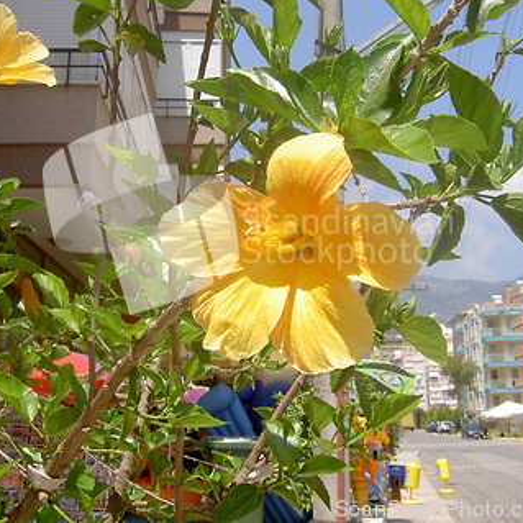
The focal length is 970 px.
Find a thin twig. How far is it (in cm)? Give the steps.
Position in the image: (263, 435)
Edges: (227, 491), (304, 374)
Span in pixels = sqrt((304 - 227)^2 + (491 - 374)^2) = 140 px
True span ≈ 7.8 cm
Distance = focal length * true span / span in pixels = 970 * 7.8 / 140 = 54.0 cm
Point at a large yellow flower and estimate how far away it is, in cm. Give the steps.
Position in the image: (291, 259)
Edges: (166, 253), (418, 266)
Span in pixels = sqrt((418 - 166)^2 + (266 - 253)^2) = 252 px
True span ≈ 11.2 cm
Distance = focal length * true span / span in pixels = 970 * 11.2 / 252 = 43.1 cm
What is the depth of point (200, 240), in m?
0.440
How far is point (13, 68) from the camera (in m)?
0.587
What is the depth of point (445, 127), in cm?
42.6
